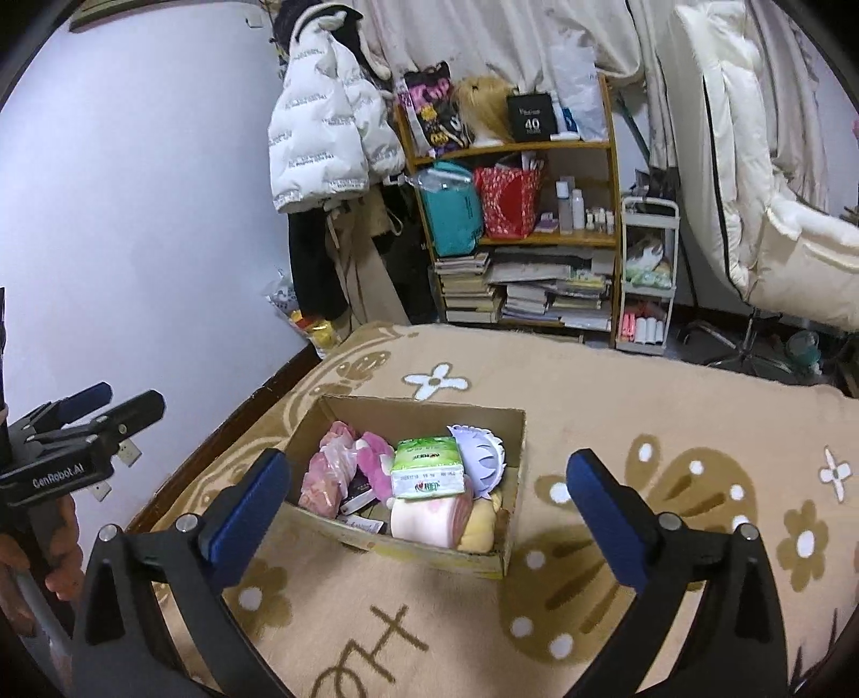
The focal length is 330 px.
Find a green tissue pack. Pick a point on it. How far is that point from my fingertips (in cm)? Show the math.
Where the fingertips would meet: at (431, 447), depth ~ 12.9 cm
Green tissue pack: at (428, 469), depth ~ 23.0 cm
Ahead = object depth - fingertip depth = 23.0 - 12.9 = 10.1 cm
Right of the fingertips ~ -0.1 cm
Down from the fingertips ~ 4.5 cm
Total distance = sqrt(ahead**2 + right**2 + down**2) = sqrt(10.1**2 + (-0.1)**2 + 4.5**2) = 11.1 cm
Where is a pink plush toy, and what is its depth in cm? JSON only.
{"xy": [374, 451], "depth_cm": 36.9}
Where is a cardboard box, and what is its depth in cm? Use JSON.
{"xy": [398, 420], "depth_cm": 36.9}
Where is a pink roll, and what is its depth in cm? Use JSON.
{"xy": [436, 522], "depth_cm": 23.1}
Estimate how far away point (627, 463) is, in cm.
33.7
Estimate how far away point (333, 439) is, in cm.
37.0
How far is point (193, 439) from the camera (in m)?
1.039
